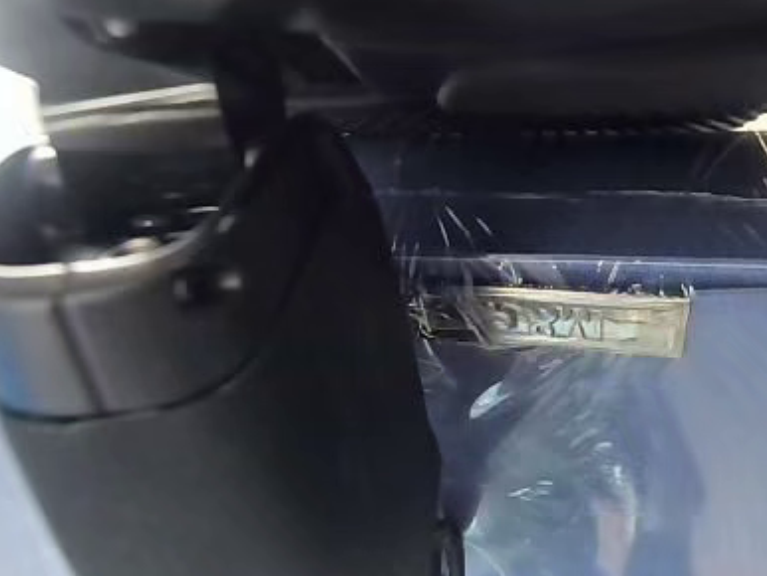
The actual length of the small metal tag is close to 0.036m.
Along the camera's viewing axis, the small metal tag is 0.083m out.
